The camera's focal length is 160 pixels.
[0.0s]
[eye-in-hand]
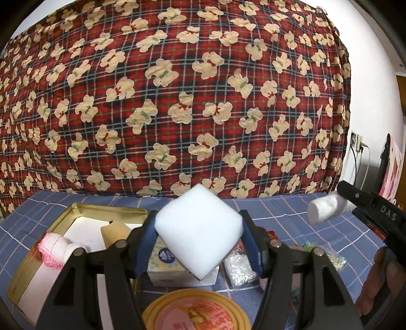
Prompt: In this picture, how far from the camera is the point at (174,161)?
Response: About 39.1 centimetres.

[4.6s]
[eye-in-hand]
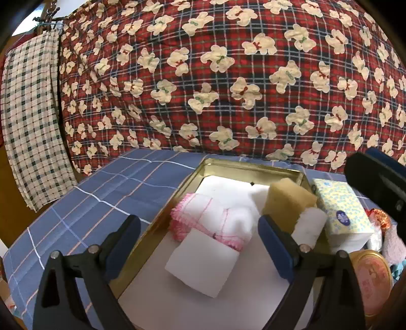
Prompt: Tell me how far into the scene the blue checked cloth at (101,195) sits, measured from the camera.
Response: The blue checked cloth at (101,195) sits about 28.3 centimetres away.

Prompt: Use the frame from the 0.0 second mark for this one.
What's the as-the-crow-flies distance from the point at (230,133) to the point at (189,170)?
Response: approx 14.4 centimetres

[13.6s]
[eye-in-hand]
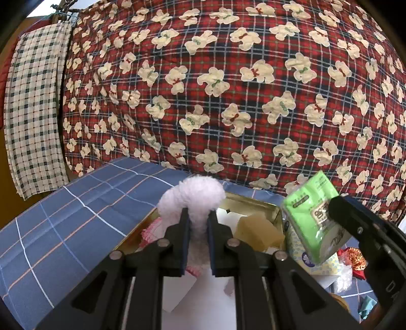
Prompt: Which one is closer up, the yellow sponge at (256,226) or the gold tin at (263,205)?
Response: I'd say the yellow sponge.

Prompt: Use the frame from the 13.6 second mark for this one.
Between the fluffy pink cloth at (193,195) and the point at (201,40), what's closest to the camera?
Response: The fluffy pink cloth at (193,195), I think.

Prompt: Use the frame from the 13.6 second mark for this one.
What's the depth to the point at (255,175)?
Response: 38.2 centimetres, roughly.

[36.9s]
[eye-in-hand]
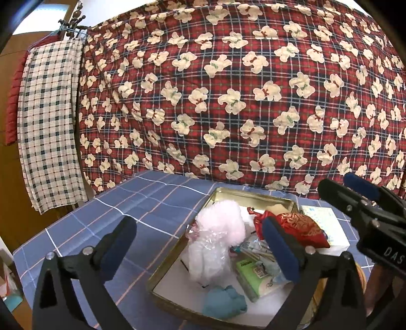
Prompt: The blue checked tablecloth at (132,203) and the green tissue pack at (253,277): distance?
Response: About 32.6 centimetres.

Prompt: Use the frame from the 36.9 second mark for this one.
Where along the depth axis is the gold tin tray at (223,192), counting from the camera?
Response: Roughly 37.3 centimetres.

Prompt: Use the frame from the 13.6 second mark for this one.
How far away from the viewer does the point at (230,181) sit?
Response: The depth is 42.0 centimetres.

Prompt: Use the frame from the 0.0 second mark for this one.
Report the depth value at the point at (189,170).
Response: Close to 40.9 centimetres.

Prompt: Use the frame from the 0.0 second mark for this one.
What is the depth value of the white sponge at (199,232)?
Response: Somewhere near 9.6 centimetres.

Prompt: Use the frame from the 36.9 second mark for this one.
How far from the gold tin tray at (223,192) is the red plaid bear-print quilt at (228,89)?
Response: Estimated: 27.8 centimetres.

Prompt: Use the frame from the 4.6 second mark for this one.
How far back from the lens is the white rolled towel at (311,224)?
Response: Estimated at 12.9 centimetres.

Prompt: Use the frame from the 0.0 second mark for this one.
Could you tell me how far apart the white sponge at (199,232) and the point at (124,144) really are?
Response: It comes to 33.3 centimetres.

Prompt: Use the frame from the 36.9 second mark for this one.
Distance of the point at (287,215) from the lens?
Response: 18.8 centimetres from the camera.

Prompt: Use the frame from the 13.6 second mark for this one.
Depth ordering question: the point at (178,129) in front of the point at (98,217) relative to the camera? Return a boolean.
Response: False

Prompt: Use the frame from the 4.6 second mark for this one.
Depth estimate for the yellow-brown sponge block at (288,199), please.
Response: It's about 16.9 centimetres away.

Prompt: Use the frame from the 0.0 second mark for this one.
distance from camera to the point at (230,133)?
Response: Looks like 38.5 centimetres.

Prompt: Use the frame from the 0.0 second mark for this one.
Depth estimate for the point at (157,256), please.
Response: Its depth is about 18.3 centimetres.

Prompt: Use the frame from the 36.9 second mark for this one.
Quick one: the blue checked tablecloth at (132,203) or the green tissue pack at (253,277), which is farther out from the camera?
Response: The blue checked tablecloth is deeper.

